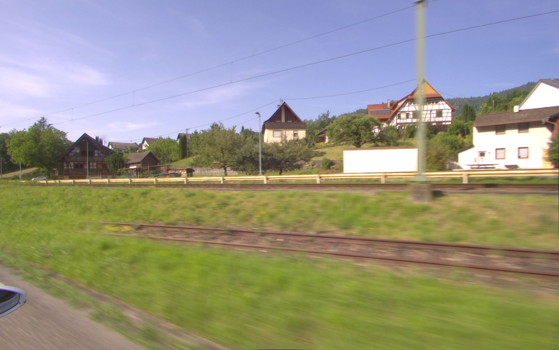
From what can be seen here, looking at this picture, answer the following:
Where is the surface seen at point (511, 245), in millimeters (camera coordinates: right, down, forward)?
(4935, 1325, 6079)

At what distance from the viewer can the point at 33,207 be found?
13.0 m

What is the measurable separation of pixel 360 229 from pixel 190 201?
6.83 meters

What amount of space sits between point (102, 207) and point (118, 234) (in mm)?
6709

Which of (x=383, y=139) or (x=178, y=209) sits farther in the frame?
(x=383, y=139)

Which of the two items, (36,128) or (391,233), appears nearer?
(391,233)

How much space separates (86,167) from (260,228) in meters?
60.0

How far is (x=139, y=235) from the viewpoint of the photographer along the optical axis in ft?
21.7

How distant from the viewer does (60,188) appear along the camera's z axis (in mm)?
16210

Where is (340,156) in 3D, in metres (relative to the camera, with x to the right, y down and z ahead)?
(9.50, -3.64, 45.00)

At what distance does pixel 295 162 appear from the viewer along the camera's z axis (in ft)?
124

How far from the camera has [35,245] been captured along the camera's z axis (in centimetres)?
567

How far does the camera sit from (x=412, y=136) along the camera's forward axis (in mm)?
52769

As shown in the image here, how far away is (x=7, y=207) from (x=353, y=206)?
15.1 meters

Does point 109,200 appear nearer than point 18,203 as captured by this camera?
Yes

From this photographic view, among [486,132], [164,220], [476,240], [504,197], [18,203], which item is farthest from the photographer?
[486,132]

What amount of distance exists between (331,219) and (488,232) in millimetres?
3767

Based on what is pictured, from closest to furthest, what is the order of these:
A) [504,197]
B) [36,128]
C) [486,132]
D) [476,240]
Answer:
[476,240] → [504,197] → [486,132] → [36,128]

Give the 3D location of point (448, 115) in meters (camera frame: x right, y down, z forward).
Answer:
(33.84, -12.45, 57.46)

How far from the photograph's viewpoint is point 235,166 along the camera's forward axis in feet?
106

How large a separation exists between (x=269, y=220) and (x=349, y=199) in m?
2.59

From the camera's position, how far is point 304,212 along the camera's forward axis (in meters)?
8.81

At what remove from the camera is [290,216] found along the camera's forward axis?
345 inches
